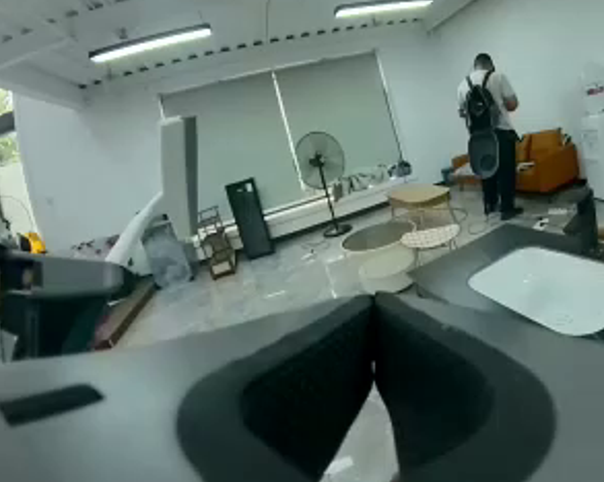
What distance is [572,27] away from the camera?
1.833 meters

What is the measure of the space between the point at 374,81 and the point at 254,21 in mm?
2172

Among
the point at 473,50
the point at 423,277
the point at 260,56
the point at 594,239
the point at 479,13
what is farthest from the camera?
the point at 260,56

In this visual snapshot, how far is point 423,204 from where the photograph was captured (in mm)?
2890

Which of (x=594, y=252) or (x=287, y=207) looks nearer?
(x=594, y=252)

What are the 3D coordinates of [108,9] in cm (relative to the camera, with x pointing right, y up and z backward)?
(-176.2, 176.6, -203.9)

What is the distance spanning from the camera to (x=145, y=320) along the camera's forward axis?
3.295 metres

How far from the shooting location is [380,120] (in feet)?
14.938

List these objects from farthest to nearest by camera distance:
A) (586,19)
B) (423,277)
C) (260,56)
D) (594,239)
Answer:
(260,56)
(586,19)
(423,277)
(594,239)

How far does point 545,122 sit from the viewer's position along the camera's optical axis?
2.742m

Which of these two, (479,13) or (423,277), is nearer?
(423,277)

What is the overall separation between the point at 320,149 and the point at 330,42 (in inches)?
70.95

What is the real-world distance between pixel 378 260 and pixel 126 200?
386.7cm

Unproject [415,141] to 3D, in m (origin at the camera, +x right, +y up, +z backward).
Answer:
(1.822, 1.579, -4.632)

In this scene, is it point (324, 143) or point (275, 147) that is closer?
point (324, 143)

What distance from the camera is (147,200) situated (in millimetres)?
4508

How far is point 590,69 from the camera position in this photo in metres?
1.763

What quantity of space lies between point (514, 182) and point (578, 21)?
1834mm

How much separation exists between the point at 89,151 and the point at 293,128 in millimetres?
3066

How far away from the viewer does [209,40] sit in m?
3.401

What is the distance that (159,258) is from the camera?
13.279 ft

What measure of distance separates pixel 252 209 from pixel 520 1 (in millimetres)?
4267

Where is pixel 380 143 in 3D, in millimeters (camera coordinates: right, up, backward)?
(1217, 1523, -4643)
